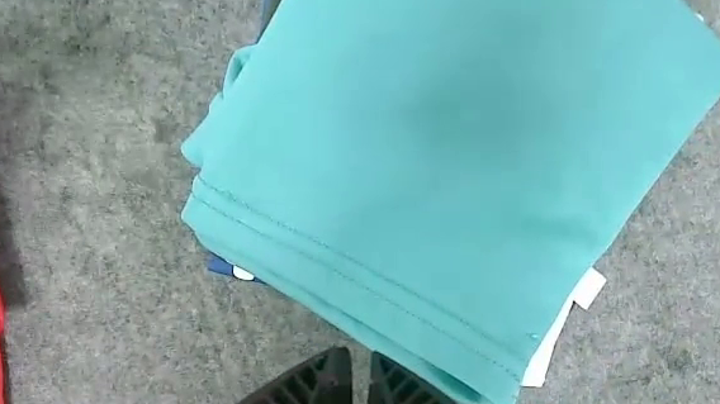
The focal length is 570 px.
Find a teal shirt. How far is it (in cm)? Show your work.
Location: (454, 158)
Endpoints: (278, 8), (617, 232)
Apparent size = sqrt((617 - 278)**2 + (232 - 8)**2) = 406 px
True size ~ 14.0 cm
Depth = focal length * true size / apparent size = 570 * 14.0 / 406 = 19.7 cm
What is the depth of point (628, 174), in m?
0.20
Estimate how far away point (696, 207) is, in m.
0.29
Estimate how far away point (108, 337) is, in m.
0.27
